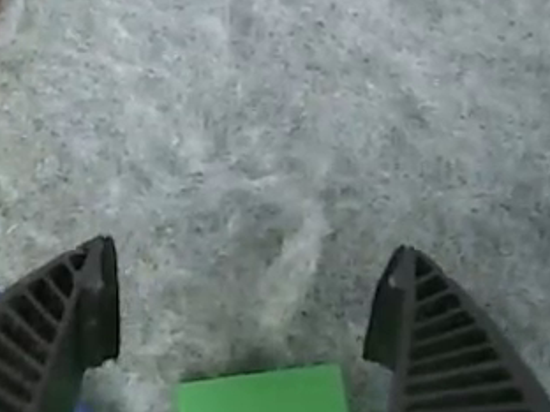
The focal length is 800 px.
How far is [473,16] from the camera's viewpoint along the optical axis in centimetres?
21.0

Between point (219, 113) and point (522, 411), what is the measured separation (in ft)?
0.373

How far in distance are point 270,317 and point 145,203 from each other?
0.130 feet

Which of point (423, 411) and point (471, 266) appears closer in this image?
point (423, 411)

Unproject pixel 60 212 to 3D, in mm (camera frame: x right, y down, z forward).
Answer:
(-51, 2, 189)

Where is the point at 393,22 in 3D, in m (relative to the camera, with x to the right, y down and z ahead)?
(0.030, -0.047, 0.207)

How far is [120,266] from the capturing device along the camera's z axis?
189 millimetres

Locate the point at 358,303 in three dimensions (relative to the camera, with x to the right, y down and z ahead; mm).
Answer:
(19, 22, 195)

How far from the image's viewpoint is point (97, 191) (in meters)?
0.191

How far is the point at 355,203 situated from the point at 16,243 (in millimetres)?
82

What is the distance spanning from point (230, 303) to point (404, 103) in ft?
0.216

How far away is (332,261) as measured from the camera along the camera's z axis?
0.642 ft

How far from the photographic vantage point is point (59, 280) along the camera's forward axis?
0.384 ft

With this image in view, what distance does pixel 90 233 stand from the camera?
18.9 cm

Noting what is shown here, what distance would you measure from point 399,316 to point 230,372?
0.249 feet

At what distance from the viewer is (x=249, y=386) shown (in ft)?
0.591

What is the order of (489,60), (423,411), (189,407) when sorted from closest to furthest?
(423,411)
(189,407)
(489,60)

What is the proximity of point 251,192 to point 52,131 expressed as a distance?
5.1 cm

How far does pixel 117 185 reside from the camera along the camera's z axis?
0.628ft

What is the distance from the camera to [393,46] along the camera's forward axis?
8.10 inches

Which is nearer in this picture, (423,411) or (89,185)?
(423,411)

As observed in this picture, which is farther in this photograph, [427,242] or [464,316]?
[427,242]

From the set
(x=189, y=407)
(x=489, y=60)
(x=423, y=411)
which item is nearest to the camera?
(x=423, y=411)
